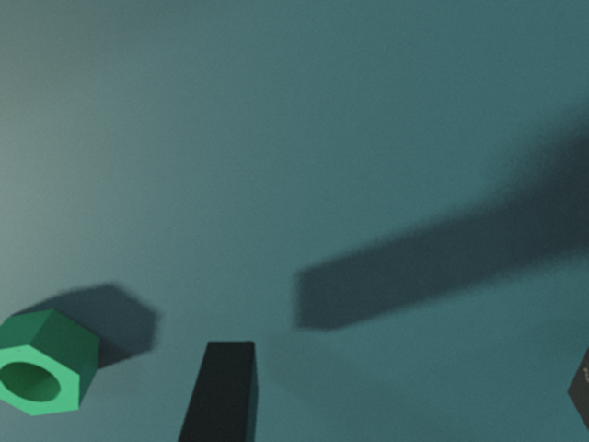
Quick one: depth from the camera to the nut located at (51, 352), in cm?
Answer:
9.3 centimetres
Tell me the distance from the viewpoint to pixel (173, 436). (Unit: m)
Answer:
0.120 metres
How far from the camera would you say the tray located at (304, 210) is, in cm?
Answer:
8.3 centimetres
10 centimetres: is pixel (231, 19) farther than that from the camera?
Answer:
No
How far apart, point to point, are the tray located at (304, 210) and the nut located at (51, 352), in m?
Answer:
0.056 metres
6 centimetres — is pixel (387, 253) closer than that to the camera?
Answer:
No
